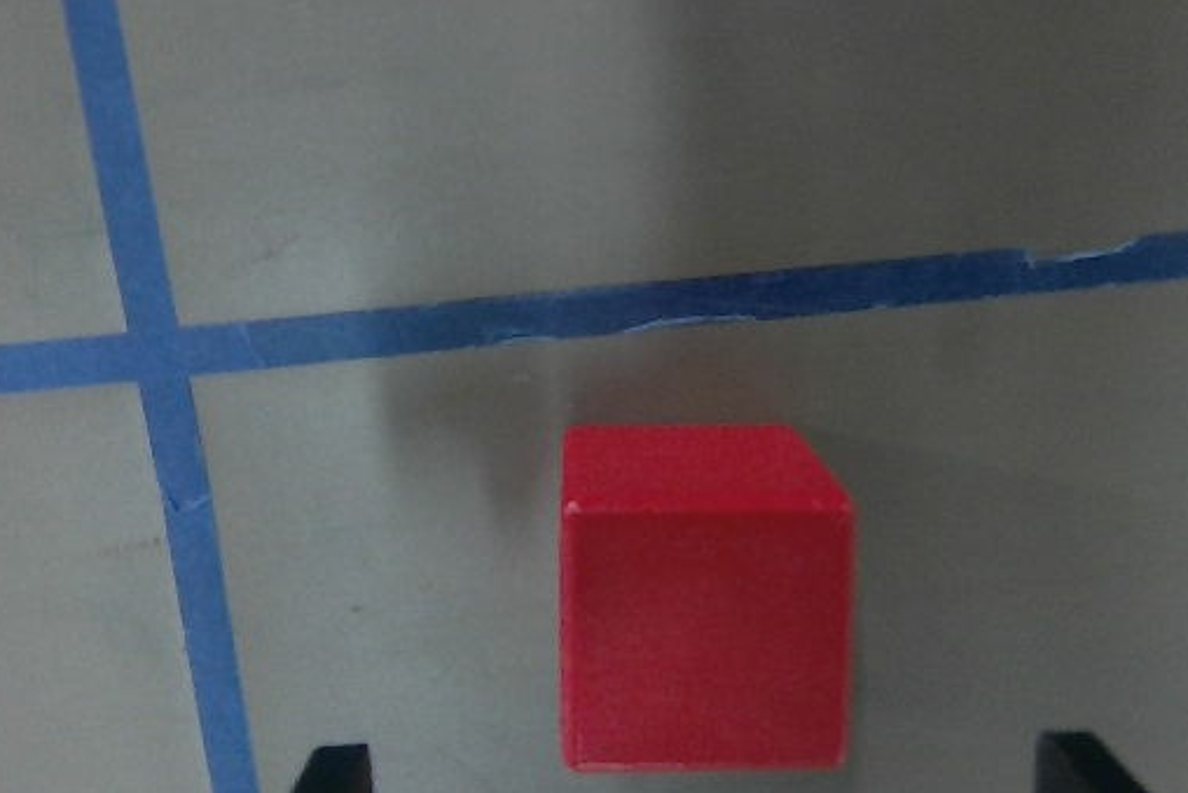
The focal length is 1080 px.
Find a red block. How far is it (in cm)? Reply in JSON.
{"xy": [707, 539], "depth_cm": 17.6}
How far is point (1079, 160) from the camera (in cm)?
21.5
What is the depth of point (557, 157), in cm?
21.0
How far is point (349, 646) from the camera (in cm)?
22.9
